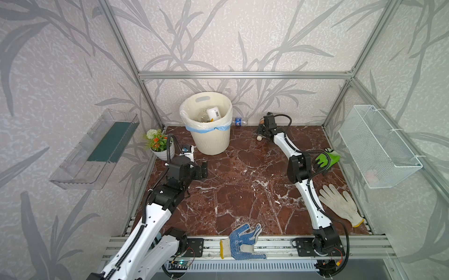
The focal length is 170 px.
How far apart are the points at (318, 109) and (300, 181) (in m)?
0.667
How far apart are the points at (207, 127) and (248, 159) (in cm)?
35.3
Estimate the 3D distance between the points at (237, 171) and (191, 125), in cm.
37.4
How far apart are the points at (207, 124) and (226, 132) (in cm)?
22.3
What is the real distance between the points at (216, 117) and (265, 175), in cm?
43.2
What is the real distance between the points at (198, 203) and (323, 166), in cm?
73.5
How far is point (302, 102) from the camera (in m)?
1.147
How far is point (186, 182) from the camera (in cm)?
59.4
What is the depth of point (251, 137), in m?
1.174
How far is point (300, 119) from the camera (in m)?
1.270
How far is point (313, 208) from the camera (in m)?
0.703
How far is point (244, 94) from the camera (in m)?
1.099
